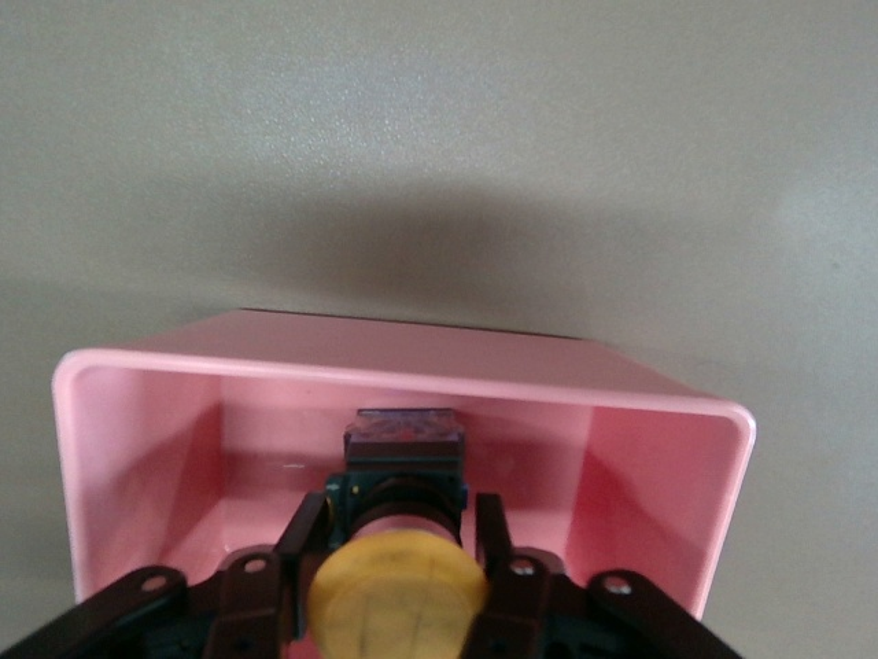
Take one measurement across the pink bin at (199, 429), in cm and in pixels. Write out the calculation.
Actual span ≈ 14.3 cm
Edges: (60, 452), (744, 470)
Span in the image = √((744 - 60)² + (470 - 452)²) = 684 px
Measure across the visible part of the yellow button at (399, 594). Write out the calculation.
Actual span ≈ 3.6 cm
Edges: (309, 594), (486, 594)
Span in the image = 486 - 309 = 177 px
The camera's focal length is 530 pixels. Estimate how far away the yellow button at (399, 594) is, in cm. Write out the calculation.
Distance = focal length × actual span / span in the image = 530 × 3.6 / 177 = 10.8 cm
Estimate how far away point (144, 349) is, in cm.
10.4
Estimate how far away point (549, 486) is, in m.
0.192
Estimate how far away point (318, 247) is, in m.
0.166
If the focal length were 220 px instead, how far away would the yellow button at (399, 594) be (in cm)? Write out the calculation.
Distance = focal length × actual span / span in the image = 220 × 3.6 / 177 = 4.5 cm
